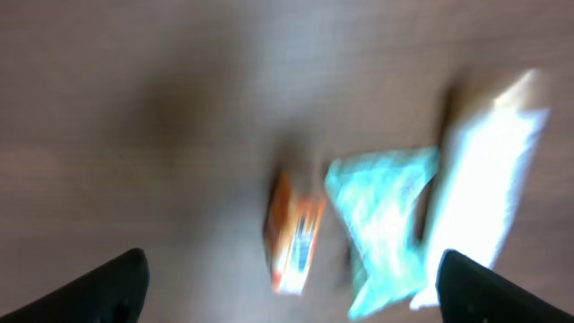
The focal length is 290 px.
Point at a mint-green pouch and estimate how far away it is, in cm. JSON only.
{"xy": [375, 182], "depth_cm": 20.9}
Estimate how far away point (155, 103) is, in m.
0.193
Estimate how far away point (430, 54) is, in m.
0.207
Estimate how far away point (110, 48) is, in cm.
17.9
